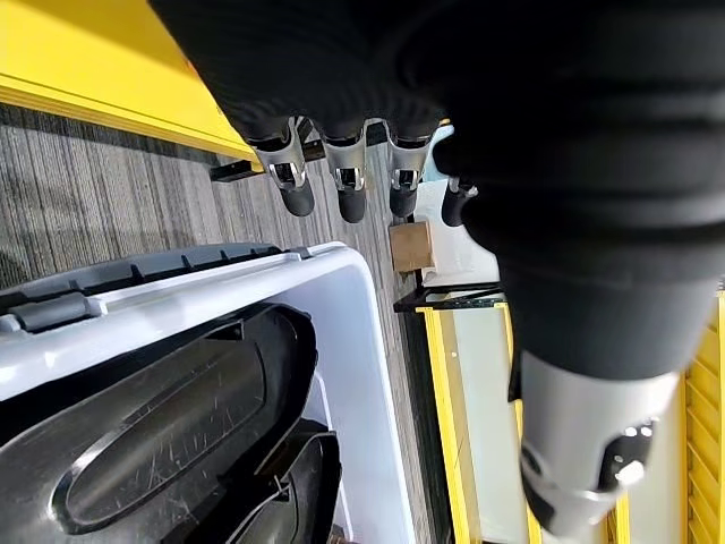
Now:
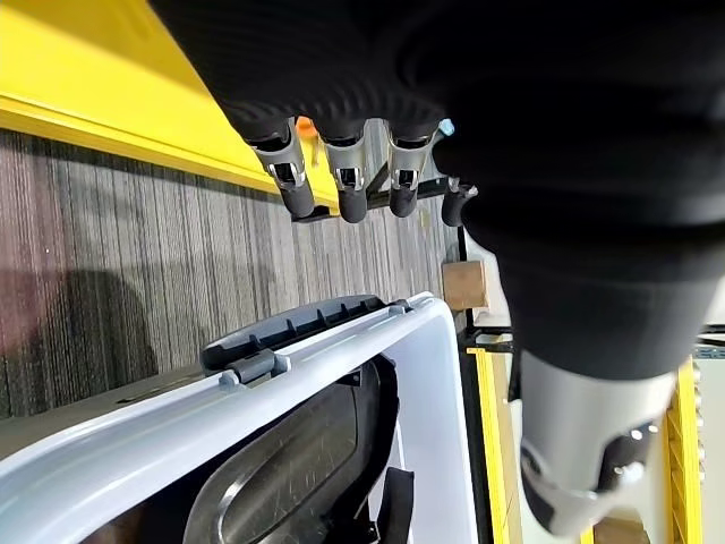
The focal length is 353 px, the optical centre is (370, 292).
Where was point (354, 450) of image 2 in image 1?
[261, 406]
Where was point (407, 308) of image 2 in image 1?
[305, 256]
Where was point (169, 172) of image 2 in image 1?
[45, 122]
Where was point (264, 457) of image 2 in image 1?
[123, 426]
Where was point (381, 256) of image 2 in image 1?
[320, 218]
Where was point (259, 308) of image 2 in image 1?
hidden
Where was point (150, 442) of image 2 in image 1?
out of view
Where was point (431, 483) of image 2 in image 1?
[357, 434]
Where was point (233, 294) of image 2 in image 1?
hidden
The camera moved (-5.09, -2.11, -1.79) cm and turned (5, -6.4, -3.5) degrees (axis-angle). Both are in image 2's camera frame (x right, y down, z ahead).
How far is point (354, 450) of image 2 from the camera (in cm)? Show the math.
Same point in image 1: (261, 406)
Lens distortion: small
Corrected for the turn = (261, 406) rotated by (-5, 6.4, 3.5) degrees = (293, 431)
Parallax in x = 293 - 354 = -61 px
Pixels from centre = 293 - 370 = -77 px
Depth = (focal length · move right - pixels from centre · move ahead) / parallax = (353 · (-5.09) - (-77) · (-1.79)) / (-61) = (-1796.77 - 137.83) / (-61) = -1934.6 / (-61) = 31.7 cm
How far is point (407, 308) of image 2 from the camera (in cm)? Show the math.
Same point in image 1: (305, 256)
Lens distortion: small
Corrected for the turn = (305, 256) rotated by (-5, 6.4, 3.5) degrees = (347, 285)
Parallax in x = 347 - 407 = -60 px
Pixels from centre = 347 - 370 = -23 px
Depth = (focal length · move right - pixels from centre · move ahead) / parallax = (353 · (-5.09) - (-23) · (-1.79)) / (-60) = (-1796.77 - 41.17) / (-60) = -1837.94 / (-60) = 30.6 cm
